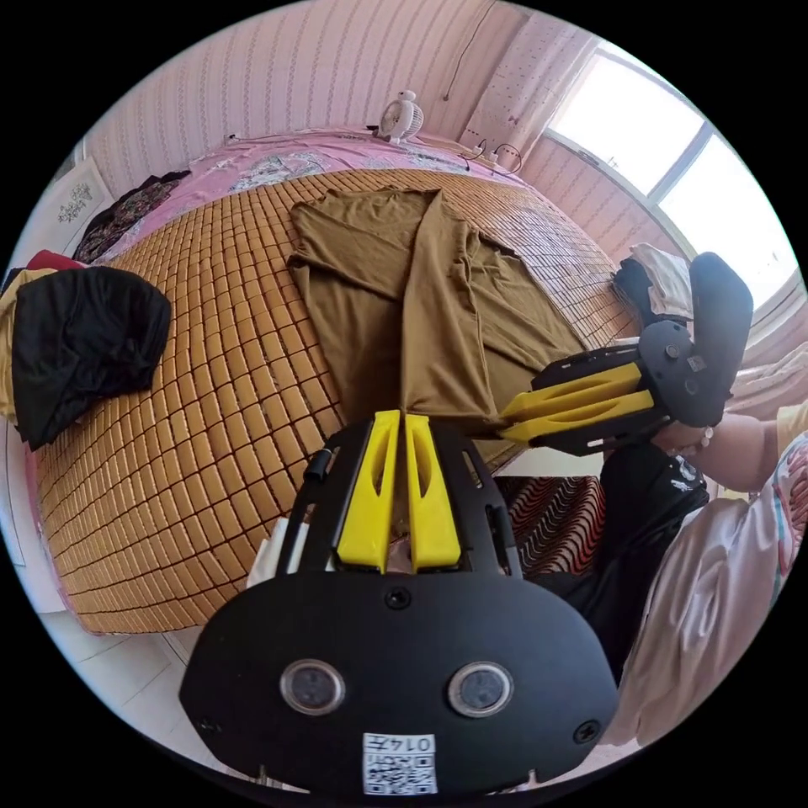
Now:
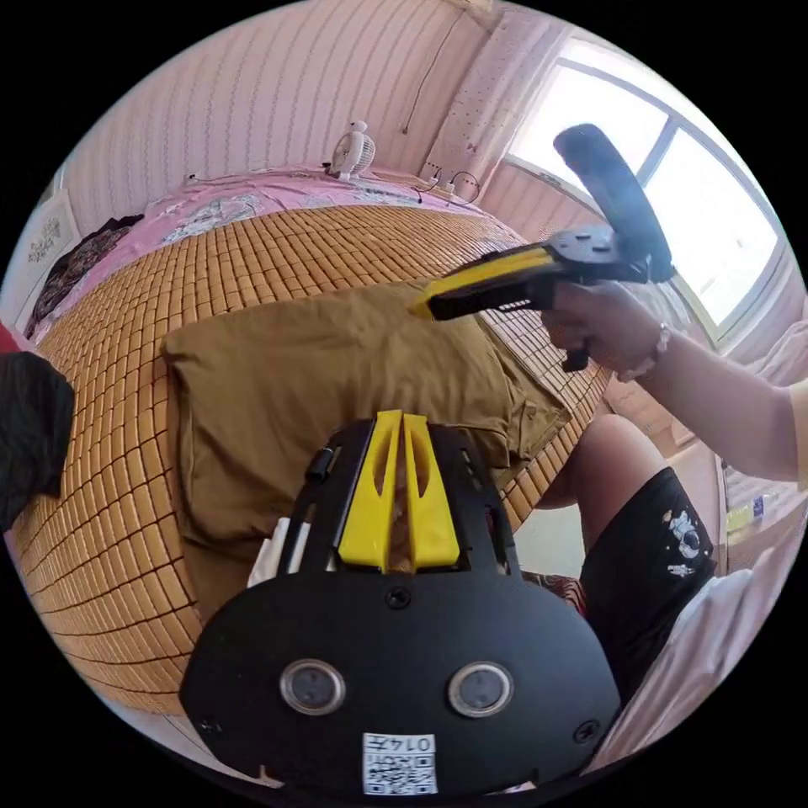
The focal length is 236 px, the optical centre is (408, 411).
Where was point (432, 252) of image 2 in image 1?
[487, 217]
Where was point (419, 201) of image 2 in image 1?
[467, 169]
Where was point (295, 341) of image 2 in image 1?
[400, 271]
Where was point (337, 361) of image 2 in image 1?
[434, 288]
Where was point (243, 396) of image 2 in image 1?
[369, 303]
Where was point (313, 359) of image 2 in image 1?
[417, 285]
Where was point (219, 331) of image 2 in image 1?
[334, 258]
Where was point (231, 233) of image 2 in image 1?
[308, 185]
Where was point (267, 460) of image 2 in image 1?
[394, 344]
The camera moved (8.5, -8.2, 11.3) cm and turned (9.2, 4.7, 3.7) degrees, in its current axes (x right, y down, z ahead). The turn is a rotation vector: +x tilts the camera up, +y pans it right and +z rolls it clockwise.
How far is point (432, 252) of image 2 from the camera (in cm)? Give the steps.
In image 1: (487, 217)
Lens distortion: too large to triangulate
Depth by eye ≈ 50.2 cm
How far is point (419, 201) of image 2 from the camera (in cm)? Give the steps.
In image 1: (467, 169)
Lens distortion: too large to triangulate
Depth by eye ≈ 75.9 cm
